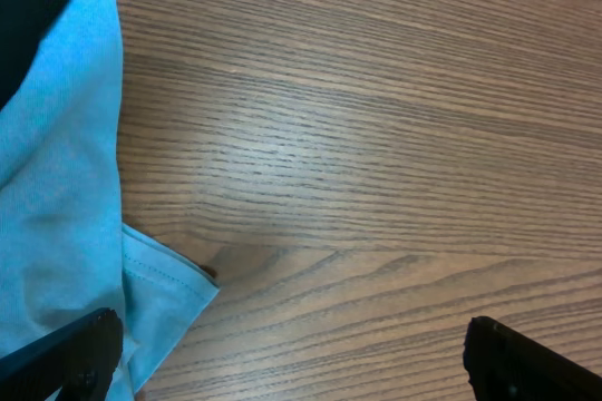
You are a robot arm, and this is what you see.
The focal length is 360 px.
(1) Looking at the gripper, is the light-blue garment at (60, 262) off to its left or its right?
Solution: Left.
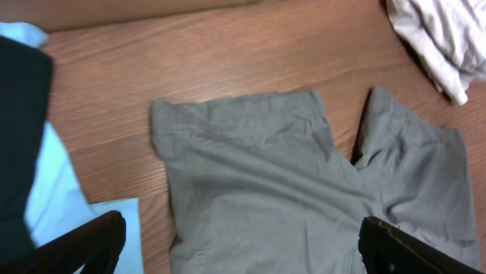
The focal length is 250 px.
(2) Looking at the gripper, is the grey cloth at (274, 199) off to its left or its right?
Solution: Right.
